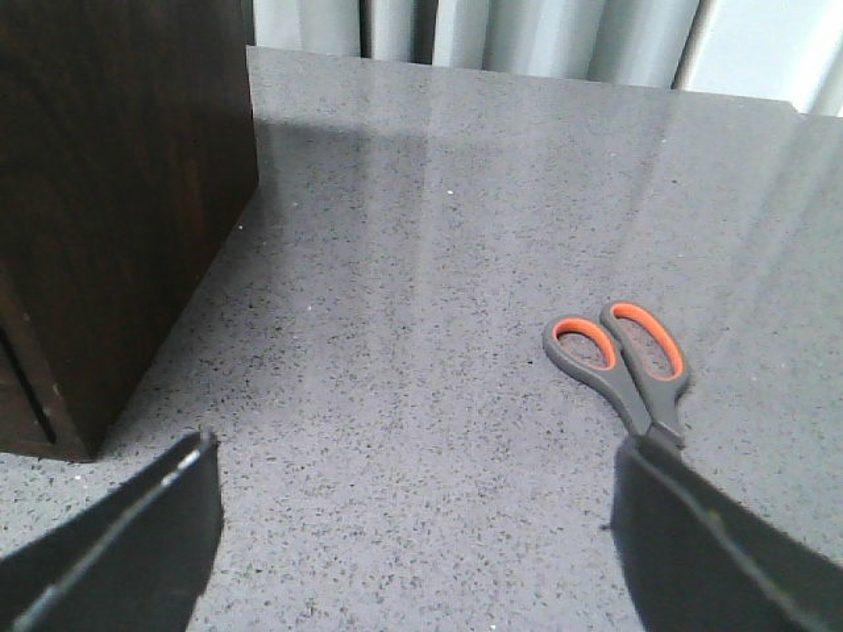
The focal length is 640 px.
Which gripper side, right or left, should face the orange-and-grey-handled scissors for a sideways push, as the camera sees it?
right
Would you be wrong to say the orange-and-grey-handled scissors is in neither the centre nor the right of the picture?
yes
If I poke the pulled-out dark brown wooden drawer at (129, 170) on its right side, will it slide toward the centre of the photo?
no
